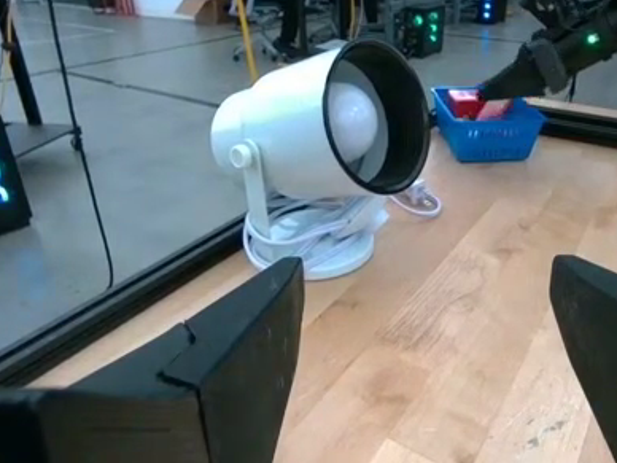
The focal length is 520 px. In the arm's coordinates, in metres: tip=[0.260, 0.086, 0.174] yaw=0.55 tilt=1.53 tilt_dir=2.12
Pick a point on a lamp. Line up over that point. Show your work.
Lamp: pixel (322, 131)
Spot straight below the gripper: below the image
Offset right in the image ≈ -0.045 m
Offset up in the image ≈ 0.215 m
Image right, in the arm's axes = (cos(yaw), sin(yaw)) = (cos(0.55), sin(0.55)) = (0.853, 0.523)
Image up, in the arm's axes = (-sin(yaw), cos(yaw)) = (-0.523, 0.853)
Move = offset right × image right + offset up × image up = -0.045 × (0.853, 0.523) + 0.215 × (-0.523, 0.853) = (-0.151, 0.160) m
New position = tip + move = (0.260, 0.086) + (-0.151, 0.160) = (0.109, 0.246) m
Distance to move = √((-0.151)² + 0.160²) = 0.220 m
Lined up before moving (within 0.02 m)? 0.220 ≥ 0.02, so no
